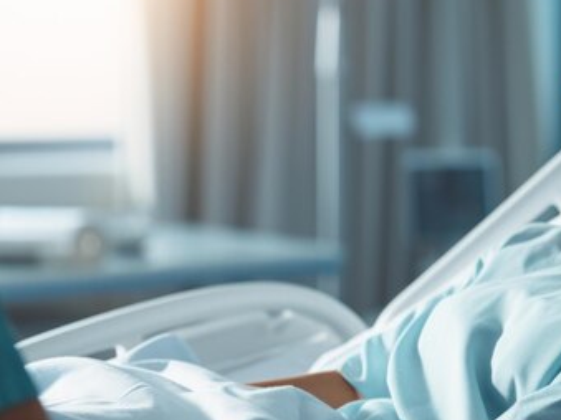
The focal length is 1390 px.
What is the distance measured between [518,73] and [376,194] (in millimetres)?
727

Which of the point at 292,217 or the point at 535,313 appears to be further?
the point at 292,217

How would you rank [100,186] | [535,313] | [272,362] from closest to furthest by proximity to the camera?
[535,313] → [272,362] → [100,186]

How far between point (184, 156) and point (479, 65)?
125 cm

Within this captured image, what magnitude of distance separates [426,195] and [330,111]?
1.48 ft

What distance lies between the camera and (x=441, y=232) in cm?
472

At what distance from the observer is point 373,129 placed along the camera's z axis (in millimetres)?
4980

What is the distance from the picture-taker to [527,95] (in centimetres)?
542

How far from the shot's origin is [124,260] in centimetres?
335

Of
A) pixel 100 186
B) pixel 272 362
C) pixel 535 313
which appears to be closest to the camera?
pixel 535 313

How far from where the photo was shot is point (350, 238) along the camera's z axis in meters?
5.40

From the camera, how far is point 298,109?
5297mm

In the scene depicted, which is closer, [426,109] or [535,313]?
[535,313]

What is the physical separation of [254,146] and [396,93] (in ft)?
2.05

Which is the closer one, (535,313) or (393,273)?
(535,313)

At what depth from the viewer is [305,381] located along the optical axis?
1.79m

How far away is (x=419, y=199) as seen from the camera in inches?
186

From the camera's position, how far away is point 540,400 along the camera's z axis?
140 centimetres

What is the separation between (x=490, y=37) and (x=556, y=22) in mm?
275

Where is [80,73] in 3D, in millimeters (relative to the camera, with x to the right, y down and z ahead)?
(-734, -500, 5094)

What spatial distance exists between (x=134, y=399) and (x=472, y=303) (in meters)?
0.47

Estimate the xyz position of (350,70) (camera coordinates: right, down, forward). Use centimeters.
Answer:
(27, -54, 540)

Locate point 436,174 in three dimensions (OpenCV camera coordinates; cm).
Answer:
(53, -12, 473)
